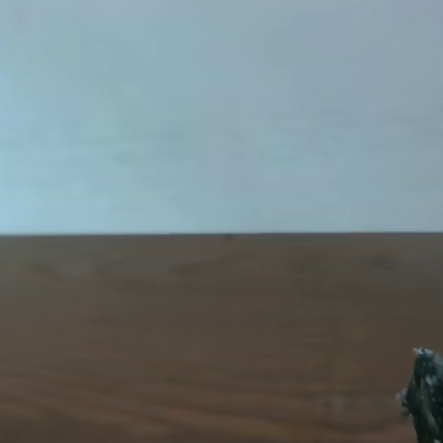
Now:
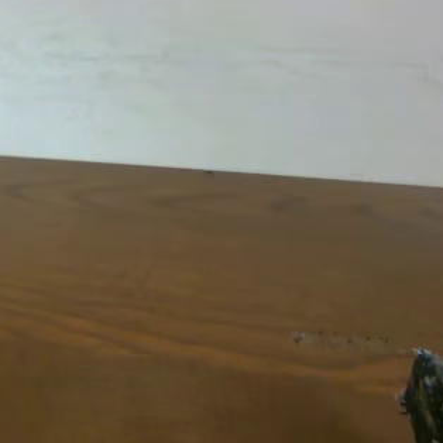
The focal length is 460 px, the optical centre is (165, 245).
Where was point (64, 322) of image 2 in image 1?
[95, 398]
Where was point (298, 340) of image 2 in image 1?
[326, 404]
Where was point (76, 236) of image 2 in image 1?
[104, 310]
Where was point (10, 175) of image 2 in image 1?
[40, 253]
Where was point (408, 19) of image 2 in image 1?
[403, 78]
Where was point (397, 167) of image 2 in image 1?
[413, 216]
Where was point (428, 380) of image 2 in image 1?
on the gripper
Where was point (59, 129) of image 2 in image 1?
[84, 206]
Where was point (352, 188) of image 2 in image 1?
[370, 240]
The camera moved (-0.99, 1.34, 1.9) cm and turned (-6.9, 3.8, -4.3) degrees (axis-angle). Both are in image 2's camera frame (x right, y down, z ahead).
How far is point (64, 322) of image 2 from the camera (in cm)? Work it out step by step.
Same point in image 1: (95, 398)
Lens distortion: small
Corrected for the turn = (95, 398) rotated by (6.9, -3.8, 4.3) degrees = (57, 334)
Shift in y = 334 - 322 = 12 px
Pixels from centre = 334 - 245 = 89 px
Depth = (focal length · move down - pixels from centre · move ahead) / shift = (460 · 1.34 - 89 · 1.9) / 12 = (616.4 - 169.1) / 12 = 447.3 / 12 = 37.3 cm
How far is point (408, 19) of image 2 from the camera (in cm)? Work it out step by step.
Same point in image 1: (403, 78)
Lens distortion: small
Corrected for the turn = (403, 78) rotated by (6.9, -3.8, 4.3) degrees = (390, 37)
Shift in x = 390 - 408 = -18 px
Pixels from centre = 390 - 165 = 225 px
Depth = (focal length · move right - pixels from centre · move ahead) / shift = (460 · (-0.99) - 225 · 1.9) / (-18) = (-455.4 - 427.5) / (-18) = -882.9 / (-18) = 49.0 cm
